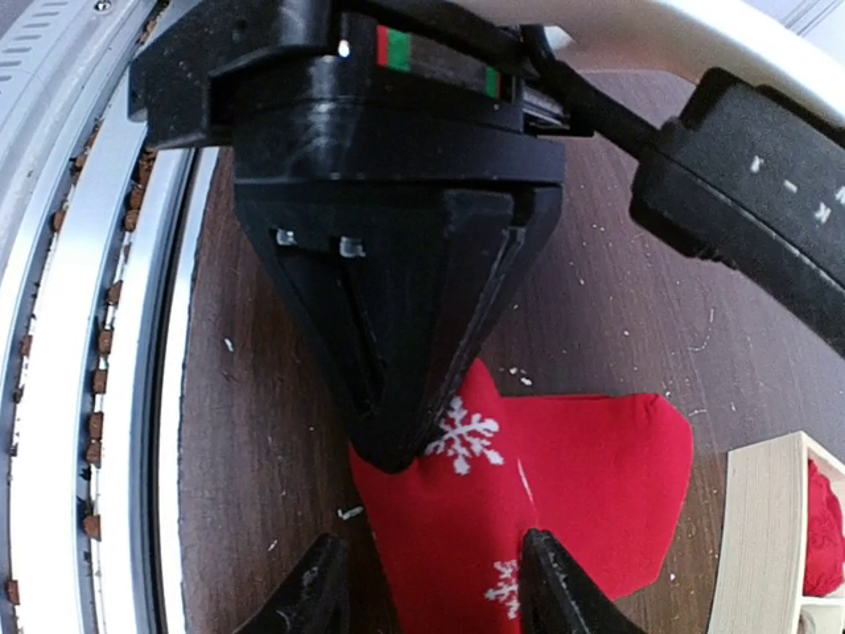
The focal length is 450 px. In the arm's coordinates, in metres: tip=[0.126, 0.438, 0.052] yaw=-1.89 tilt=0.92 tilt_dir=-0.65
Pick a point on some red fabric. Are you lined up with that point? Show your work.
Red fabric: at (590, 469)
Spot straight below the gripper: (415, 551)
Error right in the picture ≈ 0.077 m
Error up in the picture ≈ 0.022 m
Picture right, in the arm's axes = (cos(yaw), sin(yaw)) = (cos(-1.89), sin(-1.89)) = (-0.314, -0.949)
Picture up, in the arm's axes = (-sin(yaw), cos(yaw)) = (0.949, -0.314)
Move = error right * picture right + error up * picture up = 0.077 * (-0.314, -0.949) + 0.022 * (0.949, -0.314) = (-0.003, -0.080) m
Target = tip + move = (0.126, 0.438) + (-0.003, -0.080) = (0.123, 0.358) m
Length of the move = sqrt((-0.003)^2 + (-0.080)^2) = 0.080 m
Lined up (within 0.02 m)? 0.080 >= 0.02, so no
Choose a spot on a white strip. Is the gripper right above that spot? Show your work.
White strip: at (60, 395)
Spot straight below the gripper: (415, 551)
Error right in the picture ≈ -0.107 m
Error up in the picture ≈ 0.033 m
Picture right, in the arm's axes = (cos(yaw), sin(yaw)) = (cos(-1.89), sin(-1.89)) = (-0.314, -0.949)
Picture up, in the arm's axes = (-sin(yaw), cos(yaw)) = (0.949, -0.314)
Move = error right * picture right + error up * picture up = -0.107 * (-0.314, -0.949) + 0.033 * (0.949, -0.314) = (0.065, 0.091) m
Target = tip + move = (0.126, 0.438) + (0.065, 0.091) = (0.191, 0.529) m
Length of the move = sqrt(0.065^2 + 0.091^2) = 0.112 m
Lined up (within 0.02 m)? 0.112 >= 0.02, so no
